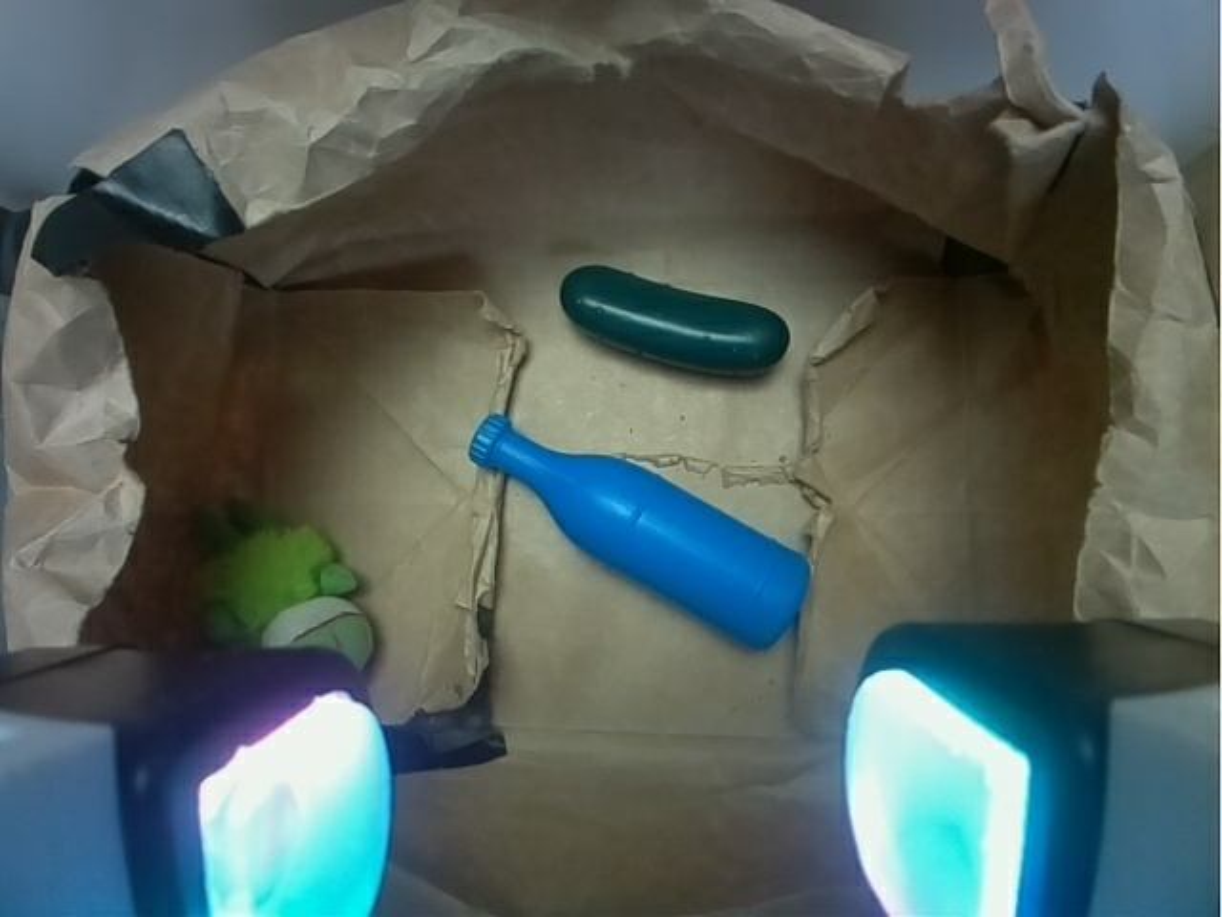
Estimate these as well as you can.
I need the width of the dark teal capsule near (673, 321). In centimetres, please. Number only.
2.3

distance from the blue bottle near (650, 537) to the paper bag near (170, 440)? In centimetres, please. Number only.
14.9

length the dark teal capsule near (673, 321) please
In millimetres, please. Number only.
71

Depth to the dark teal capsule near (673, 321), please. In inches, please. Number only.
7.5

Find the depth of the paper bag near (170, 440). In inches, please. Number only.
7.4

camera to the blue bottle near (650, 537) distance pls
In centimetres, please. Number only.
18.3

